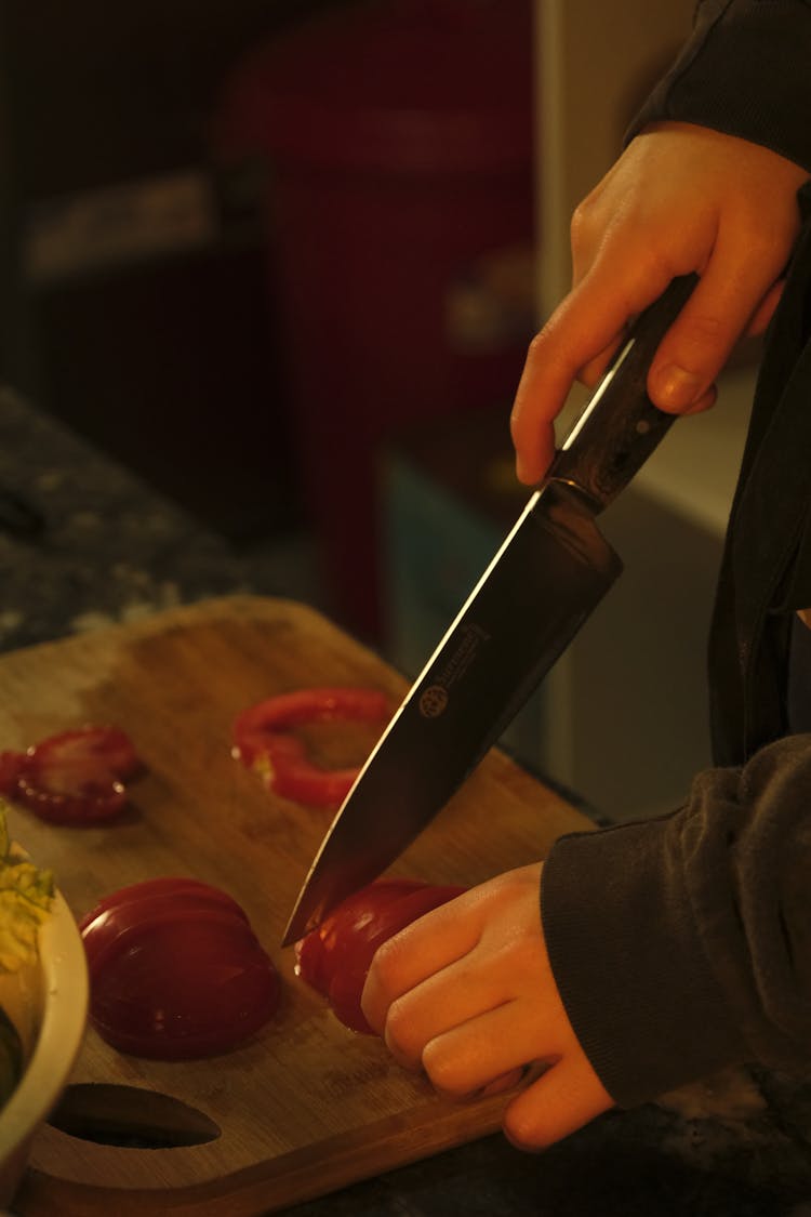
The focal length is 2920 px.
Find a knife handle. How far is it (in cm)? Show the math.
Location: (622, 410)
Edge pixels: (585, 495), (680, 276)
Apparent size = sqrt((680 - 585)**2 + (495 - 276)**2) = 239 px
Physical size ~ 9.5 cm
Depth = focal length * physical size / apparent size = 2920 * 9.5 / 239 = 116.1 cm
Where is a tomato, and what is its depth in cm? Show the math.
Location: (176, 971)
Edge pixels: (84, 917), (266, 1020)
Apparent size = sqrt((266 - 84)**2 + (1020 - 917)**2) = 209 px
Physical size ~ 7.8 cm
Depth = focal length * physical size / apparent size = 2920 * 7.8 / 209 = 109.0 cm
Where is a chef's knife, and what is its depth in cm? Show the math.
Location: (502, 631)
Edge pixels: (289, 942), (692, 275)
Apparent size = sqrt((692 - 289)**2 + (942 - 275)**2) = 779 px
Physical size ~ 31.1 cm
Depth = focal length * physical size / apparent size = 2920 * 31.1 / 779 = 116.6 cm
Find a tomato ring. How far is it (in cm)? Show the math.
Location: (291, 752)
Edge pixels: (248, 767), (386, 698)
Apparent size = sqrt((386 - 248)**2 + (767 - 698)**2) = 154 px
Physical size ~ 6.7 cm
Depth = focal length * physical size / apparent size = 2920 * 6.7 / 154 = 127.0 cm
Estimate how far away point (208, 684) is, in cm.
133.8
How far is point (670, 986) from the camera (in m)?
1.000
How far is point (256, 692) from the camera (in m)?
1.329
